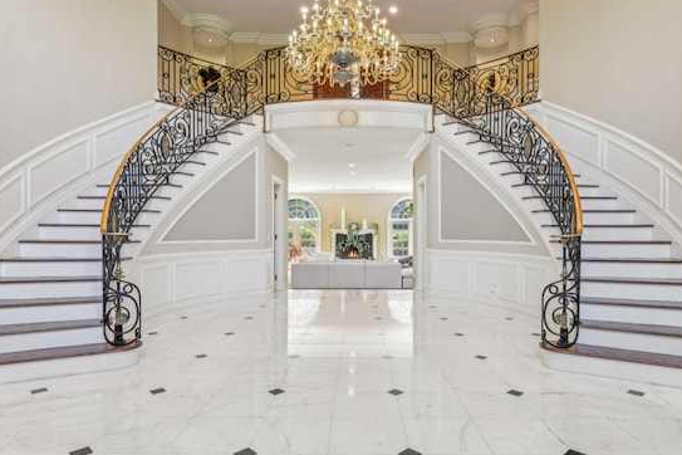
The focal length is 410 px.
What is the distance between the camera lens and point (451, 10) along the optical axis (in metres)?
8.83

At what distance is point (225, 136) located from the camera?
683 cm

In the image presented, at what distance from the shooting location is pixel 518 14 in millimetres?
8774

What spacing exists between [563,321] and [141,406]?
3517mm

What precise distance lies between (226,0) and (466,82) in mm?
5178

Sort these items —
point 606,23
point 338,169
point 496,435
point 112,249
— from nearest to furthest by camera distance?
point 496,435
point 112,249
point 606,23
point 338,169

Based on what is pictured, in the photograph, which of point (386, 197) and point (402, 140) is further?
point (386, 197)

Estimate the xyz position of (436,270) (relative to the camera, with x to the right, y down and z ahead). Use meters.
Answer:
(1.65, 0.75, 6.98)

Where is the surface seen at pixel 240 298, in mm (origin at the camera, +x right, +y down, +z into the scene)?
(-1642, 1171, 6783)

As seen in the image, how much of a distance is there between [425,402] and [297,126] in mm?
5458

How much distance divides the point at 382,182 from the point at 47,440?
14.1 meters

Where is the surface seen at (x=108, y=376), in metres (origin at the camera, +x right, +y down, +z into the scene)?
(-1.99, 1.28, 3.57)

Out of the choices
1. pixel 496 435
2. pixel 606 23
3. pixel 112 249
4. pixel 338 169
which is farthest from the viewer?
pixel 338 169

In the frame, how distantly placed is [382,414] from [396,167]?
401 inches

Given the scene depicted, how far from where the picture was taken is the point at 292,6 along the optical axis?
29.0ft

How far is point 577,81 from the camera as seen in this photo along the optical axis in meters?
5.91

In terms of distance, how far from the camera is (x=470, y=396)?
3.05 m

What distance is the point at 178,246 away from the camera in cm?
603

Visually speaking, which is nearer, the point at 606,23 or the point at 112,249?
the point at 112,249

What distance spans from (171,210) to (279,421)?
4041 millimetres

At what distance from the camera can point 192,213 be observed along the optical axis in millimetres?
6229

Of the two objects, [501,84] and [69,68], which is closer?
[69,68]

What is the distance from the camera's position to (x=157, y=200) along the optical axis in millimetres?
5646
